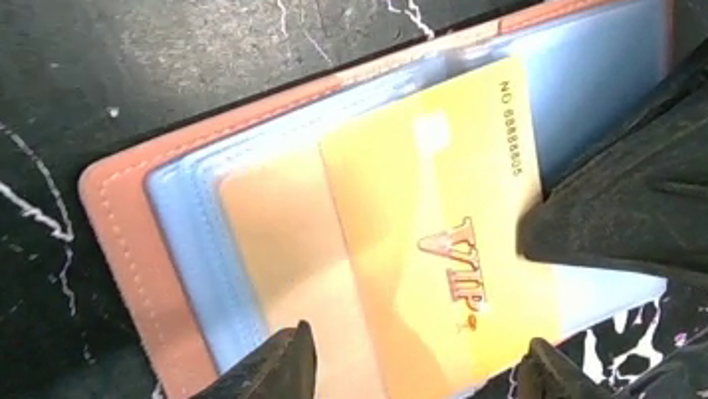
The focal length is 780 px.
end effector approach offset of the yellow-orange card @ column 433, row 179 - 1.9in.
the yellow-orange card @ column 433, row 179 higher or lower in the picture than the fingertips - Higher.
